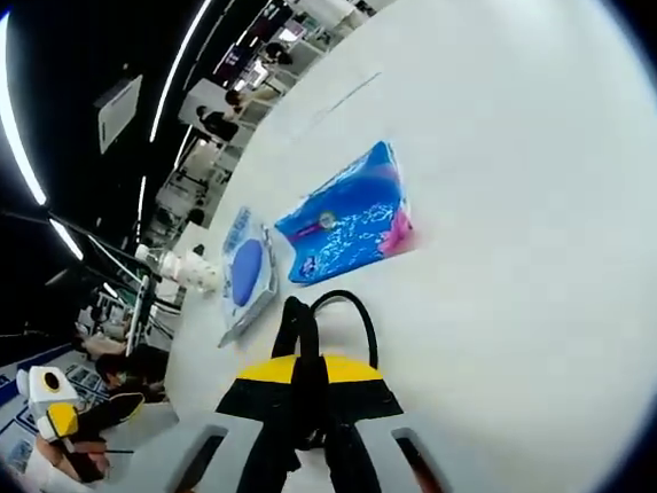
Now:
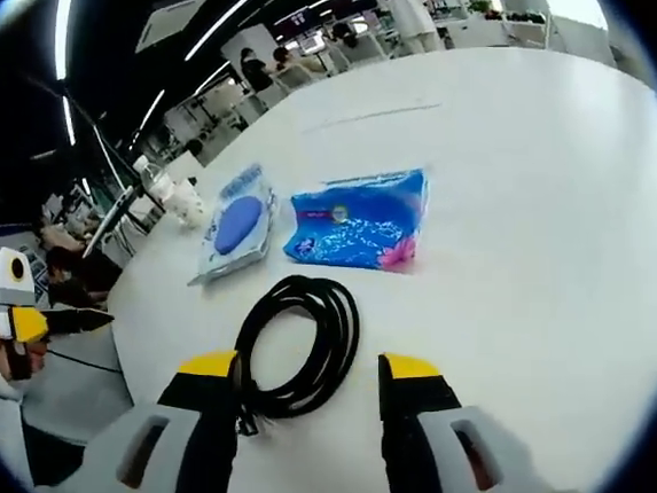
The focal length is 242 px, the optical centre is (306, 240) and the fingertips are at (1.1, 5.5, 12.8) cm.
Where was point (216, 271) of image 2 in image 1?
[239, 324]
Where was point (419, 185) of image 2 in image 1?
[385, 153]
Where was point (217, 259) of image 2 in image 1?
[238, 312]
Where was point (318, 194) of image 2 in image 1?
[298, 210]
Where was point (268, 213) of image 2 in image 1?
[268, 249]
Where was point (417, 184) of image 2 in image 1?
[383, 153]
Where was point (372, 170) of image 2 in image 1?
[342, 163]
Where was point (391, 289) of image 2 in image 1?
[399, 273]
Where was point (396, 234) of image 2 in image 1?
[387, 214]
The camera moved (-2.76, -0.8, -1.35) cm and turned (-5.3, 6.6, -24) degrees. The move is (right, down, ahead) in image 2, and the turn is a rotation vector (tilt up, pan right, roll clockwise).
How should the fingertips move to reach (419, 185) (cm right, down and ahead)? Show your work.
Same point in image 1: (385, 153)
Lens distortion: too large to triangulate
Depth: about 16.4 cm
Right of the camera: about 8.4 cm
Down from the camera: about -4.2 cm
From the fingertips = (right, down, depth) - fingertips = (8.4, -4.2, 16.4) - (1.1, 5.5, 12.8) = (7.3, -9.7, 3.6) cm
Between the fingers? no
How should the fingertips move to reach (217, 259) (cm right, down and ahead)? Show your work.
Same point in image 1: (238, 312)
Lens distortion: small
Corrected for the turn = (238, 312) rotated by (5.3, -6.6, 24) degrees = (189, 251)
Shift in x = 189 - 217 = -28 px
Pixels from centre = 189 - 306 = -117 px
Depth = (focal length * move right - pixels from centre * move ahead) / shift = (242 * (-2.76) - (-117) * (-1.35)) / (-28) = (-667.92 - 157.95) / (-28) = -825.87 / (-28) = 29.5 cm
Right of the camera: about -11.4 cm
Down from the camera: about 2.4 cm
From the fingertips = (right, down, depth) - fingertips = (-11.4, 2.4, 29.5) - (1.1, 5.5, 12.8) = (-12.5, -3.1, 16.7) cm
Between the fingers? no
